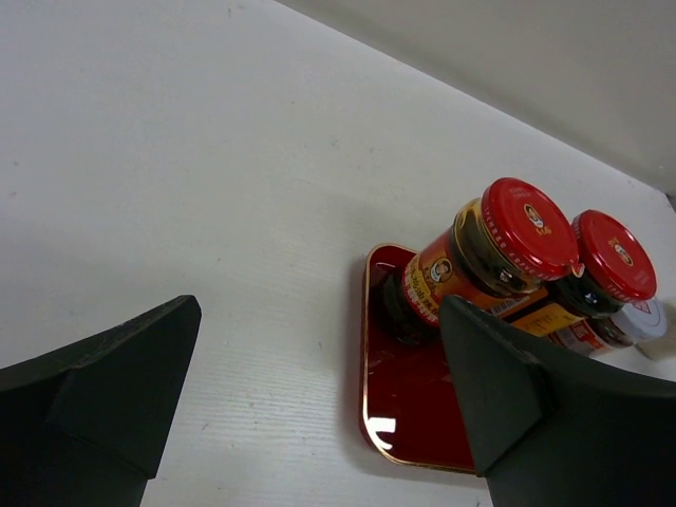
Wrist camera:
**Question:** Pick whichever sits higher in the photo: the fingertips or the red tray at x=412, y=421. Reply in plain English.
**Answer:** In the photo, the fingertips appear higher than the red tray at x=412, y=421.

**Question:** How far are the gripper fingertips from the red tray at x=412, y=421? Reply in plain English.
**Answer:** Close to 180 millimeters.

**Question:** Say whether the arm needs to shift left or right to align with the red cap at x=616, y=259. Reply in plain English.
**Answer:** Looks like right.

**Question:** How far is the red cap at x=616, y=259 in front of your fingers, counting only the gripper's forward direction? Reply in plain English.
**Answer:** 78 millimeters.

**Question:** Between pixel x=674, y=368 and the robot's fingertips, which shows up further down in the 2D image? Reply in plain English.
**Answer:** Pixel x=674, y=368 is further down in the 2D image.

